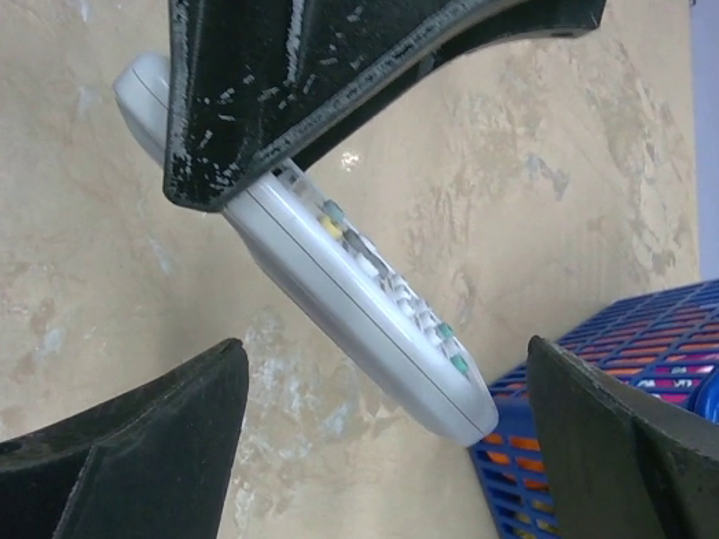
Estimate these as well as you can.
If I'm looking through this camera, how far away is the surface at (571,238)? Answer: 494 mm
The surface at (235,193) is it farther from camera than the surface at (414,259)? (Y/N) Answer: N
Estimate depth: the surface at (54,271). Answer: 286 mm
